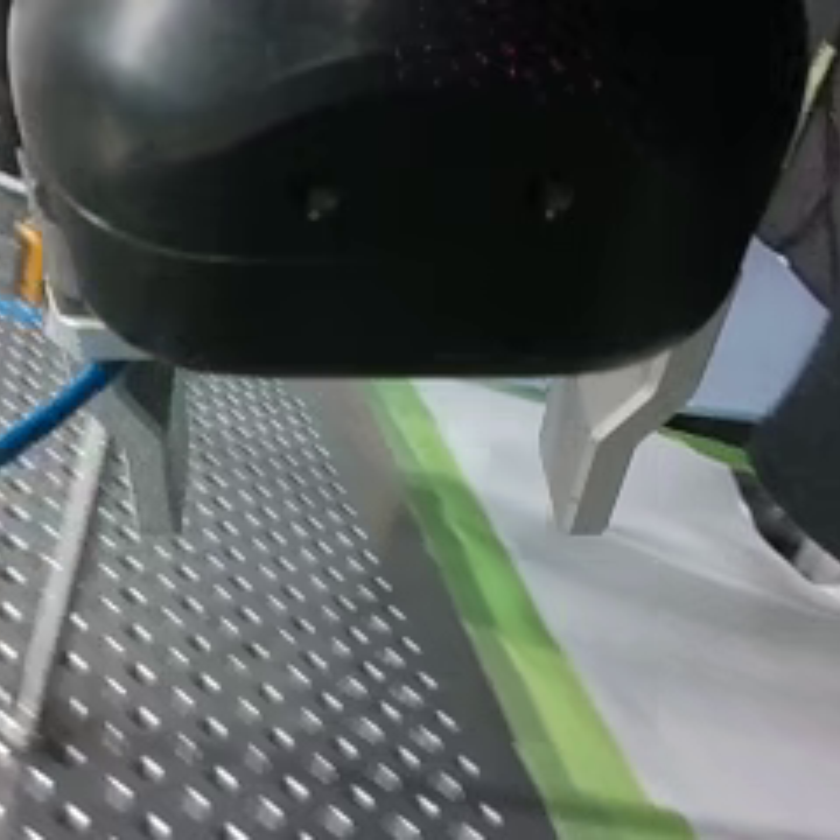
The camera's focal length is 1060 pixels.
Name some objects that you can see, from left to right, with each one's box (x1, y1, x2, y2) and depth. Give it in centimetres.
1. green tape: [371, 382, 693, 840]; 35.7 cm
2. green tape: [662, 430, 752, 472]; 80.3 cm

